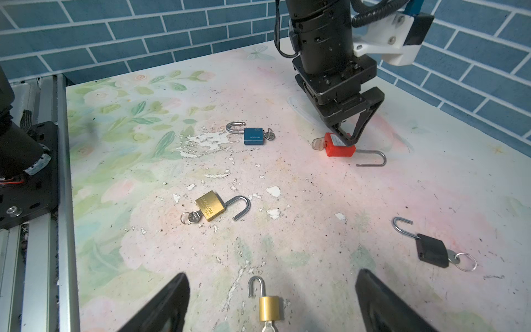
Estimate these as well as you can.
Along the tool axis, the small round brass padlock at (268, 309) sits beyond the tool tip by 5.1 cm.
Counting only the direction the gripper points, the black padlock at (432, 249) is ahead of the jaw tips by 10.4 cm.
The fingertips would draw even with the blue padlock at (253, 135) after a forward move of 26.8 cm.
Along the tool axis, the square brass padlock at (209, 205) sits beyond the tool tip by 14.9 cm.
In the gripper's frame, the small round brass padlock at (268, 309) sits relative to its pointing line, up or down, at 11.3 cm down.
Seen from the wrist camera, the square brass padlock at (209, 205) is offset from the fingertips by 8.0 cm left.
